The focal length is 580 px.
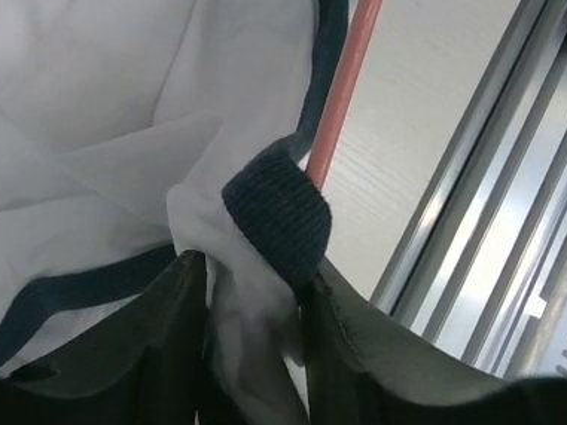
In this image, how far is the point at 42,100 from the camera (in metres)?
0.203

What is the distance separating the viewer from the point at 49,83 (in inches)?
8.03

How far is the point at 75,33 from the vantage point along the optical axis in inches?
8.27

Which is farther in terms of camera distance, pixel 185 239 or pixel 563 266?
pixel 563 266

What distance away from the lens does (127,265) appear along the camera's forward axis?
0.703 feet

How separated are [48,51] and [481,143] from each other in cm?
26.0

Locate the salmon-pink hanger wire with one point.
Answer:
[350, 85]

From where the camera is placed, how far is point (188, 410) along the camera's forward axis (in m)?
0.107

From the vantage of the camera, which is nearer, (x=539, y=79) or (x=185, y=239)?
(x=185, y=239)

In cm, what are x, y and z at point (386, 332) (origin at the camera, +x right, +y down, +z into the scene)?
(1.6, 1.9, 9.4)

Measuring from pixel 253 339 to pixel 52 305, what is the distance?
0.127 meters

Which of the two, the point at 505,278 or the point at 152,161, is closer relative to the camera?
the point at 152,161

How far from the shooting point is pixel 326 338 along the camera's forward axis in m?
0.094

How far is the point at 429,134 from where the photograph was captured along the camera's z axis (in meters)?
0.350

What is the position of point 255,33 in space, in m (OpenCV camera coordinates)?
(-0.010, -0.061, 0.195)

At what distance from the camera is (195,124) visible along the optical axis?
213mm

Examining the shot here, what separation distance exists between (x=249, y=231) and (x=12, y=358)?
17.9cm

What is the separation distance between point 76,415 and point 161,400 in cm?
3.7
